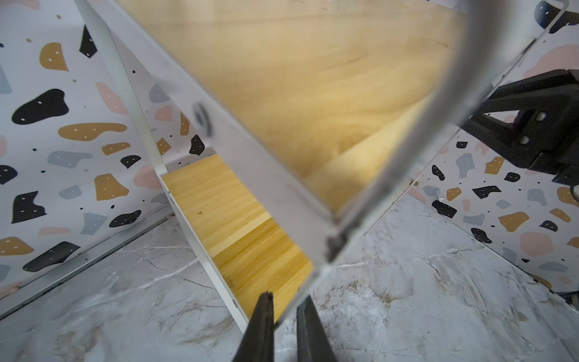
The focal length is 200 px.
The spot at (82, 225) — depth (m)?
Depth: 0.31 m.

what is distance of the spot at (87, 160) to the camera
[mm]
Estimated at 270 mm.

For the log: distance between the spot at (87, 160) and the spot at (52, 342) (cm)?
approx 22 cm

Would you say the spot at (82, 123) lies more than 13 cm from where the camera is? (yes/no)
Yes

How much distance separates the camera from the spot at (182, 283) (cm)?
Roughly 32 cm from the viewpoint.

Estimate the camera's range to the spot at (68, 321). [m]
Approximately 0.27 m.

